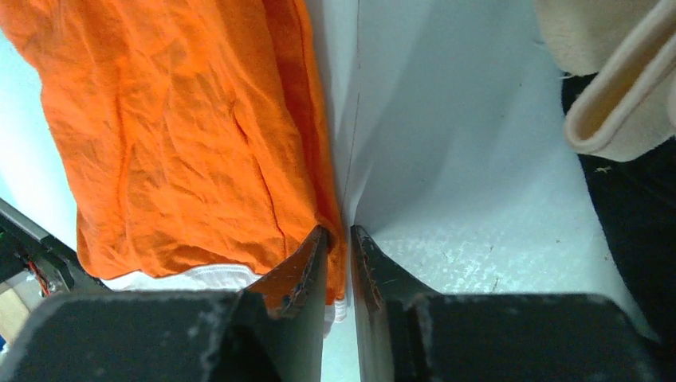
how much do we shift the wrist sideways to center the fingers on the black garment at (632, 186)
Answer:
The lateral shift required before the jaws line up with the black garment at (632, 186) is 7.3 cm to the right.
